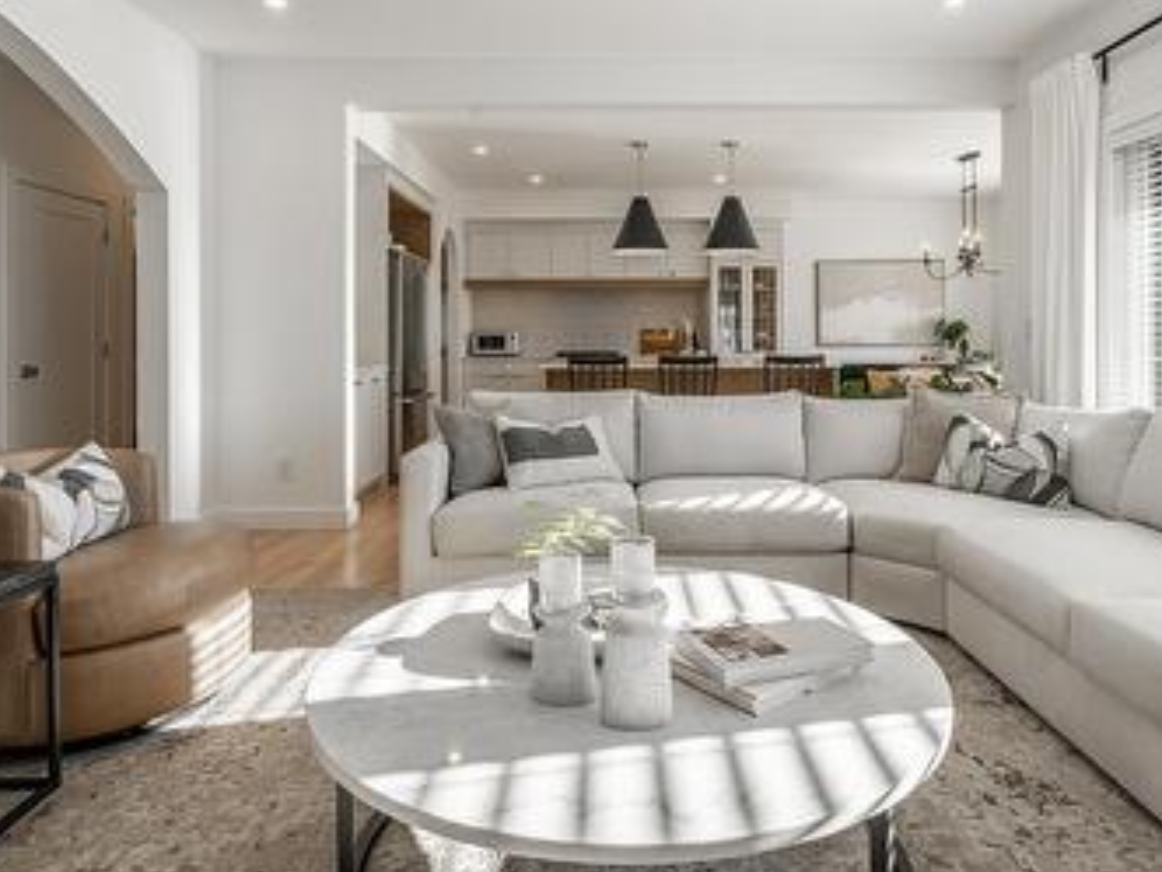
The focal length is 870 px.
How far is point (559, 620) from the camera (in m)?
1.616
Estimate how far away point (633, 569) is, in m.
1.917
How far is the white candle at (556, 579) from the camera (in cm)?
178.1
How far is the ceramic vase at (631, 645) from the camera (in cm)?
150.8
